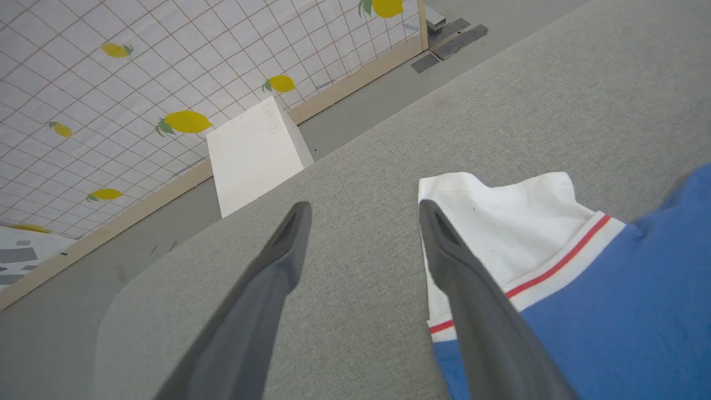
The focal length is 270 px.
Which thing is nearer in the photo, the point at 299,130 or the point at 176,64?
the point at 176,64

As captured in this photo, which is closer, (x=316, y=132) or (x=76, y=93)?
(x=76, y=93)

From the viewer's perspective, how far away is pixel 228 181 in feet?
2.19

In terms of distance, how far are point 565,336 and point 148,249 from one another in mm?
1072

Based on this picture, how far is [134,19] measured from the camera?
0.50 meters

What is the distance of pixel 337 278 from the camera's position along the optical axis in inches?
9.85

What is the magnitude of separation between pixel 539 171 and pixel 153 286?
0.45m

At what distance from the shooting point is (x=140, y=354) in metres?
0.29

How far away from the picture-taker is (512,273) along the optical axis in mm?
205

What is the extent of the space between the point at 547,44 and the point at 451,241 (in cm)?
34.2

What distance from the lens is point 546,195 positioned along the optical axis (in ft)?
0.72

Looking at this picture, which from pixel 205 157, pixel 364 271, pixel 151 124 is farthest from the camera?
pixel 205 157

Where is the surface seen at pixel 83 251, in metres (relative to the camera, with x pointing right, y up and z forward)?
(-0.955, -0.218, 0.922)

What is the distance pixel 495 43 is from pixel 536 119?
0.70 metres

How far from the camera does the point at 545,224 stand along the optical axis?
0.21 metres

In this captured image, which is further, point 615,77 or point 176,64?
point 176,64

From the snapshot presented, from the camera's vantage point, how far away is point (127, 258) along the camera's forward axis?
0.88 meters

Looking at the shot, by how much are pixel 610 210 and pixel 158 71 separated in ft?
2.59

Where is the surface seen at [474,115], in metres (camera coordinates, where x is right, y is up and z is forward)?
(0.129, 0.079, 0.285)

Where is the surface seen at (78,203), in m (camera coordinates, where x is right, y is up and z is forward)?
(-0.799, -0.036, 0.758)

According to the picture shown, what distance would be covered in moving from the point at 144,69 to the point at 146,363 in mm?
579

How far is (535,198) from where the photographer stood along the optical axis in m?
0.22

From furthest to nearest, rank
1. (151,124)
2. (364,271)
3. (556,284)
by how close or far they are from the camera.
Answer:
(151,124), (364,271), (556,284)
